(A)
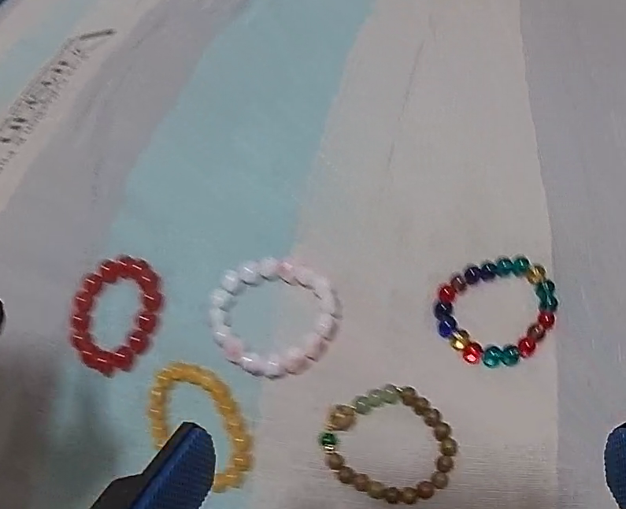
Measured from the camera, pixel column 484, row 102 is 33.0 cm away.
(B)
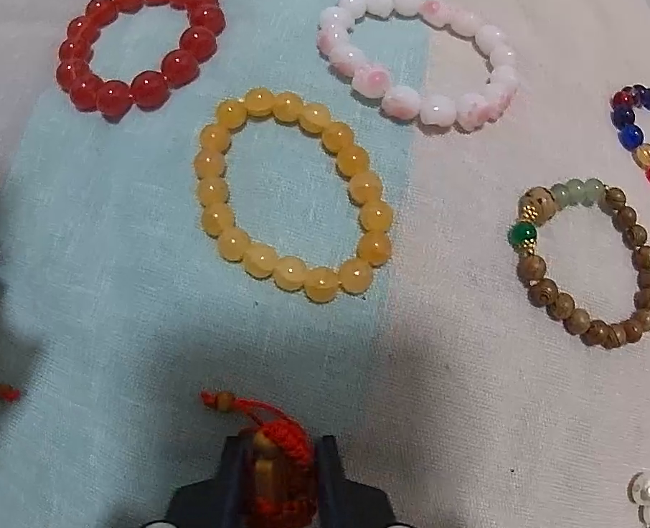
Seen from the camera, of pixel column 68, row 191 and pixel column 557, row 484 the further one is pixel column 68, row 191.
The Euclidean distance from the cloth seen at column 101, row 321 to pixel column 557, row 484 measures 15.3 cm.
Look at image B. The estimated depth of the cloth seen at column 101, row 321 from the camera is 12.3 cm.
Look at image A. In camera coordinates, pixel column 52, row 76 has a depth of 51.4 cm.
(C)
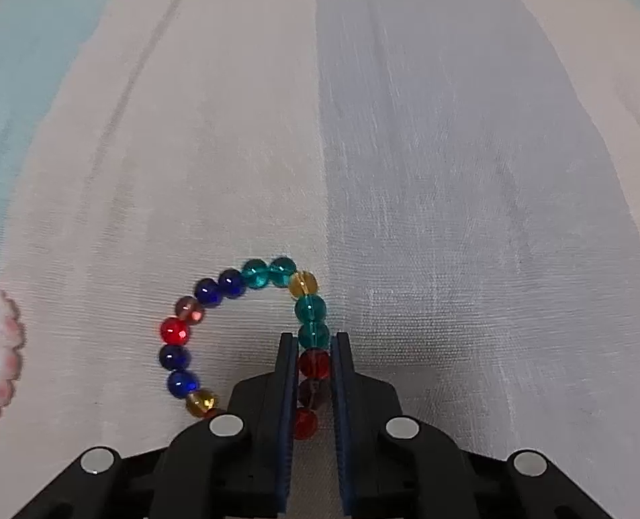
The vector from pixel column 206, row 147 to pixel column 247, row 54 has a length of 6.3 cm.
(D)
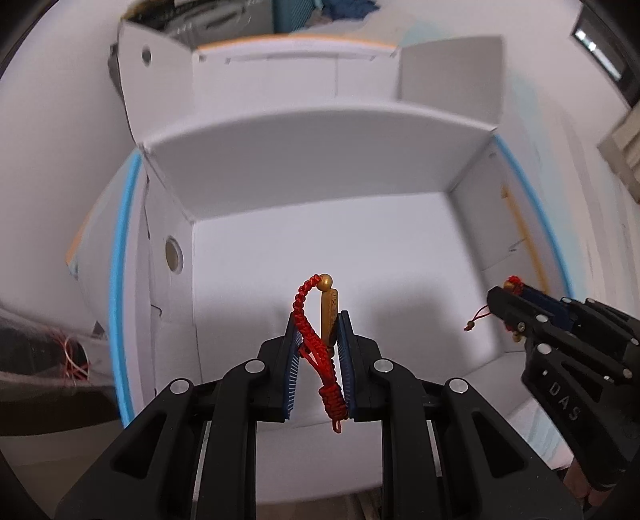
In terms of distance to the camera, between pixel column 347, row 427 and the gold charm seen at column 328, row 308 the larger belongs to pixel column 347, row 427.
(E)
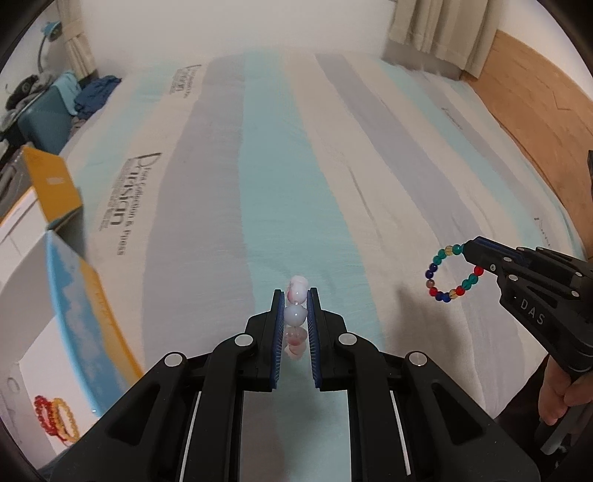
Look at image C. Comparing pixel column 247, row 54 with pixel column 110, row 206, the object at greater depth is pixel column 247, row 54.
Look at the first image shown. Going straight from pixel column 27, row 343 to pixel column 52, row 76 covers 37.4 cm.
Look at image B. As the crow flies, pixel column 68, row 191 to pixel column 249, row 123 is 6.6 cm.
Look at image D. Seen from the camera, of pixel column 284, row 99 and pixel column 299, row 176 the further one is pixel column 284, row 99.
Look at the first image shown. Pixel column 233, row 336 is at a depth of 25.6 cm.
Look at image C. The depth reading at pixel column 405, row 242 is 15.3 cm.
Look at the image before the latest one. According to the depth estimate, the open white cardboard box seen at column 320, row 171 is 22.1 cm from the camera.
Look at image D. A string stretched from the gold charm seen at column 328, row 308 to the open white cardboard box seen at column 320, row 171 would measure 15.1 cm.
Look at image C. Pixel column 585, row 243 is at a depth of 15.5 cm.
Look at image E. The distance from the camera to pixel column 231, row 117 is 48.5 cm.
